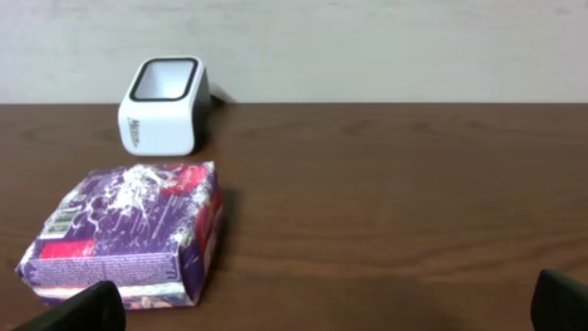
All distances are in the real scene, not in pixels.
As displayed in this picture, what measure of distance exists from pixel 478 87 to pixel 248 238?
1.354 ft

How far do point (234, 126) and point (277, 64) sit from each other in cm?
11.4

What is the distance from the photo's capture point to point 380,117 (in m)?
0.55

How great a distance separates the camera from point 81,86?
64.5cm

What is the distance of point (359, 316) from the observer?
282mm

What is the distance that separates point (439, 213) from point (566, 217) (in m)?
0.11

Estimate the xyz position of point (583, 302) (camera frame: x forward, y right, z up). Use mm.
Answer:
(74, 55, -26)

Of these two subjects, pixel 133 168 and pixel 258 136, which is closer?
pixel 133 168

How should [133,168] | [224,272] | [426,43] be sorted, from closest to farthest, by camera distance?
[224,272], [133,168], [426,43]

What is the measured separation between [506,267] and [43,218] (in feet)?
1.38

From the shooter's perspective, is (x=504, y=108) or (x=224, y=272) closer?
(x=224, y=272)

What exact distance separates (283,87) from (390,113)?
16.2 centimetres

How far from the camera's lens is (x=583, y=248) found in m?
0.32

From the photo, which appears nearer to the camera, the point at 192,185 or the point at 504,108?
the point at 192,185

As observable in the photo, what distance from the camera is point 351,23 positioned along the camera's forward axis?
0.55 metres

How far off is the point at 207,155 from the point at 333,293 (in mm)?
255

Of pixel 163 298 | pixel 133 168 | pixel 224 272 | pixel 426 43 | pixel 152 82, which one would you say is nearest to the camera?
pixel 163 298

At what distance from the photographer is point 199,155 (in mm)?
493

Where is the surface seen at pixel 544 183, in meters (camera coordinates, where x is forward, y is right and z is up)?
(0.399, 0.256, -0.018)

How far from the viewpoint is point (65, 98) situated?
659mm

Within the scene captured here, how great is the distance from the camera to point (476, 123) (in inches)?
20.54

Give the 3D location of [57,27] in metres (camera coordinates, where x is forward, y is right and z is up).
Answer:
(0.600, -0.337, 0.197)

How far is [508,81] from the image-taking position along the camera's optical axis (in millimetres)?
563
